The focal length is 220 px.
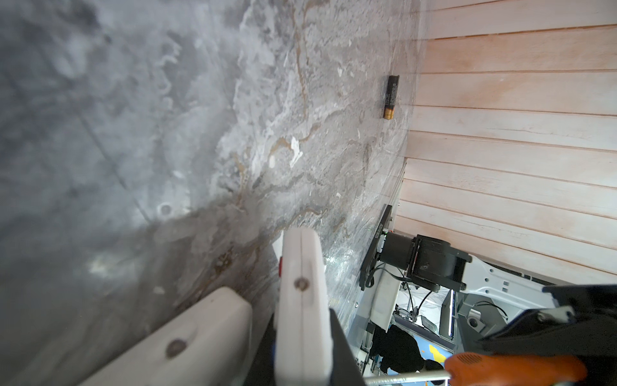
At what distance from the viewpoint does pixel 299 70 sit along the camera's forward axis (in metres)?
0.096

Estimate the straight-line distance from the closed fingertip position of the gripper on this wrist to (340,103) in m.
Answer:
0.123

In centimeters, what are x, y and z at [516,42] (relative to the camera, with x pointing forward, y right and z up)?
(44.2, 43.9, 30.0)

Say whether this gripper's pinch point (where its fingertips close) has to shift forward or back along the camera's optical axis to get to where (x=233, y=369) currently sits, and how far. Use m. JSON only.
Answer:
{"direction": "back", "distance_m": 0.021}

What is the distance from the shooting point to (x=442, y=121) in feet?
1.883

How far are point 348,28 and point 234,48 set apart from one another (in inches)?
3.64

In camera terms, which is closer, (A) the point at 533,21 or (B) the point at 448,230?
(A) the point at 533,21

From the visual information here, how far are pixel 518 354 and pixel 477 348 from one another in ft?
0.078

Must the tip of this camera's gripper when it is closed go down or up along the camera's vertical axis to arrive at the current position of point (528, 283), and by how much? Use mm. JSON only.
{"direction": "down", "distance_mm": 81}

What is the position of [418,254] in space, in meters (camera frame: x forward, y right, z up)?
(0.403, 0.218, -0.097)

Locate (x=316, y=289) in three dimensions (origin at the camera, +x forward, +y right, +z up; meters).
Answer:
(0.069, 0.005, -0.027)

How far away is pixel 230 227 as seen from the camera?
0.271ft

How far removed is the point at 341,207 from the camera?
0.197 metres

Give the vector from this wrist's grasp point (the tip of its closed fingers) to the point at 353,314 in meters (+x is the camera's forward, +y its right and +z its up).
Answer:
(0.309, 0.096, -0.150)

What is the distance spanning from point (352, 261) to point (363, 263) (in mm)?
107

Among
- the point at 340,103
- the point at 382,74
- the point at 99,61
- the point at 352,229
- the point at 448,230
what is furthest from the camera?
the point at 448,230

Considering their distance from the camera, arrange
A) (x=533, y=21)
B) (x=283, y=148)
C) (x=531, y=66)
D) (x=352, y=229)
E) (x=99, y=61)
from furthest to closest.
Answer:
(x=531, y=66)
(x=533, y=21)
(x=352, y=229)
(x=283, y=148)
(x=99, y=61)

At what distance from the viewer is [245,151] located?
0.080m

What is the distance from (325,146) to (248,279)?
8.6 centimetres

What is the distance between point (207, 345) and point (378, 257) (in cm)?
43.5

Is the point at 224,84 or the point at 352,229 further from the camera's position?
the point at 352,229

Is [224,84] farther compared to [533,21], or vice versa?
[533,21]

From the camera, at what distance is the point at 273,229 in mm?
109

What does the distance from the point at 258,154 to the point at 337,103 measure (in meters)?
0.077

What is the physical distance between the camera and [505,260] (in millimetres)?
677

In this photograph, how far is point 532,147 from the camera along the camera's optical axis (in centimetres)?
51.3

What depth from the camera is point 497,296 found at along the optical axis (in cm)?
36.4
